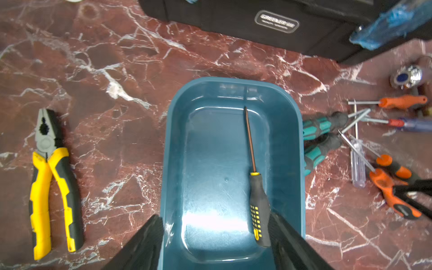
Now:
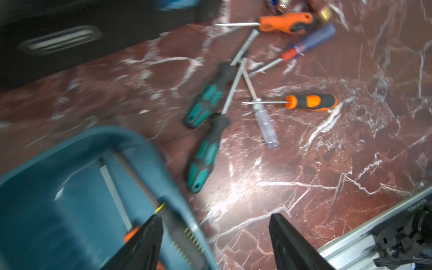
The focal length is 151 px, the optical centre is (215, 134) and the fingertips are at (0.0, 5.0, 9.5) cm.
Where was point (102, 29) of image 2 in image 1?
[297, 29]
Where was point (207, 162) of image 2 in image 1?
[313, 166]
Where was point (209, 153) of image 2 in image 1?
[317, 161]
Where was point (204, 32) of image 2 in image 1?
[339, 72]
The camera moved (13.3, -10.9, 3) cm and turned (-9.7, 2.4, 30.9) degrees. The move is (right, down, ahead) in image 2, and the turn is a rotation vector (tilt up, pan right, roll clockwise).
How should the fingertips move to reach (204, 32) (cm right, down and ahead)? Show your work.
In image 1: (339, 72)
Lens distortion: small
With the camera's turn undone = (339, 72) rotated by (9.7, -2.4, -30.9) degrees = (283, -18)
Parallax in x = 283 - 204 = 79 px
Pixels from centre = 283 - 215 = 68 px
Depth = (focal length · move right - pixels from centre · move ahead) / parallax = (151 · 13.3 - 68 · 3) / 79 = (2008.3 - 204) / 79 = 1804.3 / 79 = 22.8 cm
Right of the camera ≈ -1.6 cm
Down from the camera ≈ -14.3 cm
From the fingertips = (right, down, depth) - fingertips = (-1.6, -14.3, 22.8) - (0.0, 5.0, 9.5) = (-1.6, -19.3, 13.3) cm
Between the fingers? no
